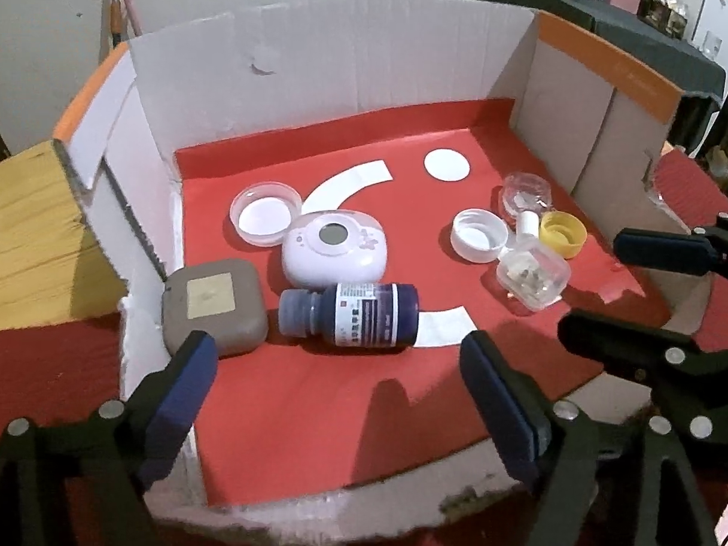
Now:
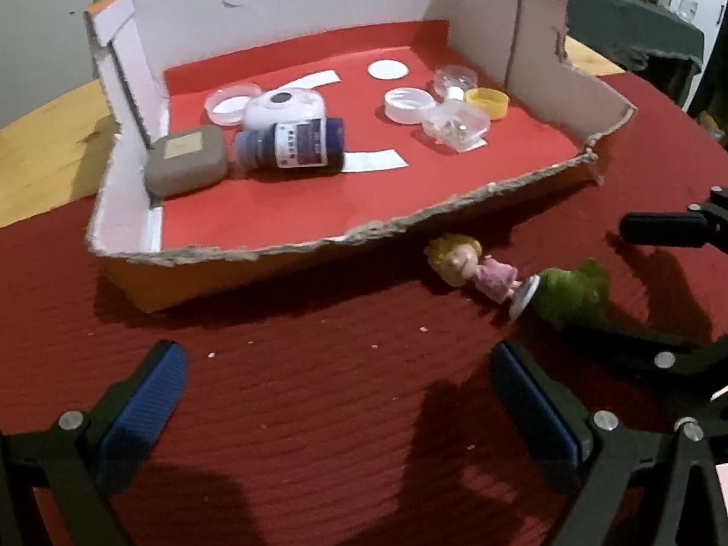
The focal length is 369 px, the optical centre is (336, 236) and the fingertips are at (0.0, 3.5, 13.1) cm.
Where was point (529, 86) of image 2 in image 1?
[601, 203]
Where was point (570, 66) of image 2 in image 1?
[656, 199]
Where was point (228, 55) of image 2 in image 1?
[256, 136]
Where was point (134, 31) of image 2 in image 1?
[137, 103]
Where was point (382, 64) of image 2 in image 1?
[440, 157]
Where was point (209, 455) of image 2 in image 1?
out of view
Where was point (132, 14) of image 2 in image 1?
[133, 81]
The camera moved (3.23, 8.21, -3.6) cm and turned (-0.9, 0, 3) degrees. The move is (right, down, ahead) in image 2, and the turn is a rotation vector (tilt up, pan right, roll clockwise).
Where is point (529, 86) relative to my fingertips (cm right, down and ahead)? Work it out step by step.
Match in image 1: (601, 203)
Lens distortion: too large to triangulate
Depth by eye ≈ 23.4 cm
Right of the camera ≈ 14.5 cm
Down from the camera ≈ -11.3 cm
From the fingertips = (right, down, depth) - fingertips = (14.5, -11.3, 23.4) - (0.0, 3.5, 13.1) = (14.5, -14.8, 10.3) cm
Between the fingers? no
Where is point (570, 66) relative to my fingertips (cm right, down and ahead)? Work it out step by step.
Match in image 1: (656, 199)
Lens distortion: too large to triangulate
Depth by eye ≈ 19.1 cm
Right of the camera ≈ 15.7 cm
Down from the camera ≈ -11.3 cm
From the fingertips = (right, down, depth) - fingertips = (15.7, -11.3, 19.1) - (0.0, 3.5, 13.1) = (15.7, -14.8, 6.0) cm
Between the fingers? no
